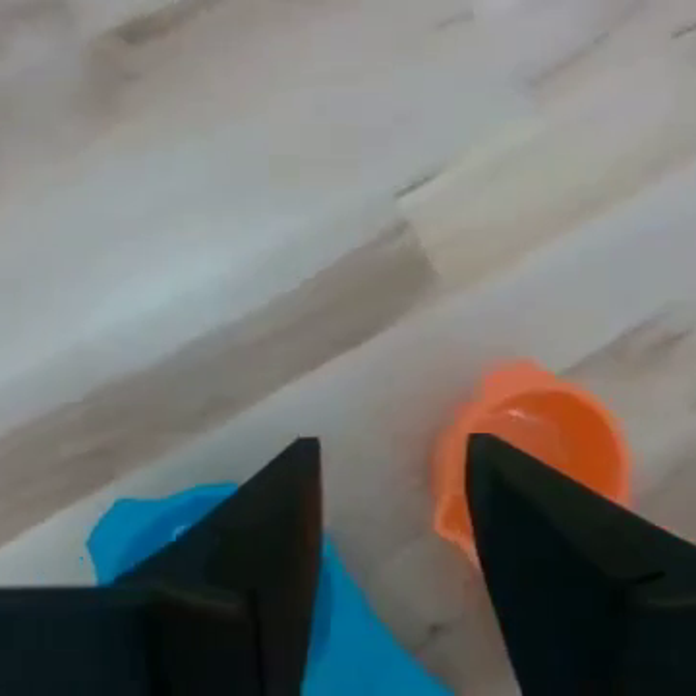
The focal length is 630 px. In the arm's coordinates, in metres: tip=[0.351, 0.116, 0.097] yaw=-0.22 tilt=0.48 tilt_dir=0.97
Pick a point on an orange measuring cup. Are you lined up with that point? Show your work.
Orange measuring cup: at (530, 406)
Going straight down, the gripper lands at: (310, 441)
Offset right in the picture ≈ 0.068 m
Offset up in the picture ≈ 0.011 m
Picture right, in the arm's axes = (cos(yaw), sin(yaw)) = (cos(-0.22), sin(-0.22)) = (0.976, -0.218)
Picture up, in the arm's axes = (-sin(yaw), cos(yaw)) = (0.218, 0.976)
Move = offset right × picture right + offset up × picture up = 0.068 × (0.976, -0.218) + 0.011 × (0.218, 0.976) = (0.069, -0.004) m
Goal = tip + move = (0.351, 0.116) + (0.069, -0.004) = (0.420, 0.112) m
Distance to move = √(0.069² + (-0.004)²) = 0.069 m
Lined up (within 0.02 m)? 0.069 ≥ 0.02, so no
